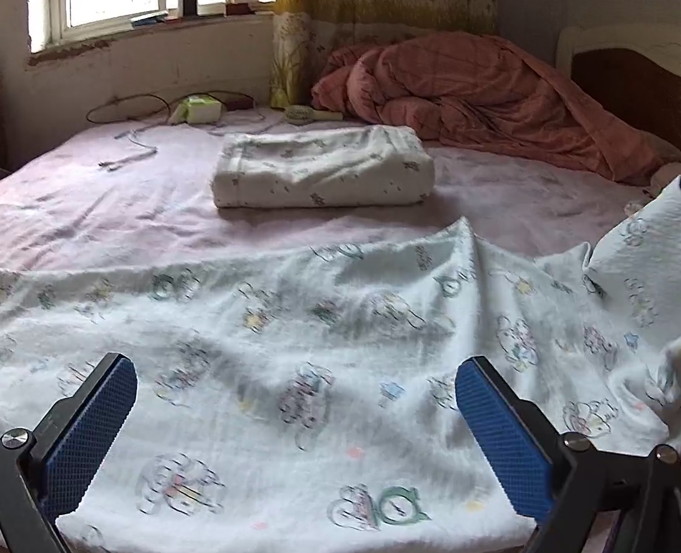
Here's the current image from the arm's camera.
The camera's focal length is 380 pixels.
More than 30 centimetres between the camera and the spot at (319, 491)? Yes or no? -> No
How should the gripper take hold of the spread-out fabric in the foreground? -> Pinch an edge or raised fold gently.
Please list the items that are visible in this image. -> Visible are a bed, printed white fabrics, a crumpled blanket, a curtain, a cable, part of a window and two gripper fingers.
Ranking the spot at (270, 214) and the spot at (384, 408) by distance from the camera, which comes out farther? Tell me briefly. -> the spot at (270, 214)
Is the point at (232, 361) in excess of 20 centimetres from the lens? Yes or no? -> Yes
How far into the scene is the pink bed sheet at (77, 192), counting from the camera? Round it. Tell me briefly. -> Maybe 53 centimetres.
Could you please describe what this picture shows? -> The picture shows a robotic or hand-held gripper over a bed, with a white cartoon-print cloth spread out in front of a folded piece of patterned fabric and a rumpled reddish-pink blanket.
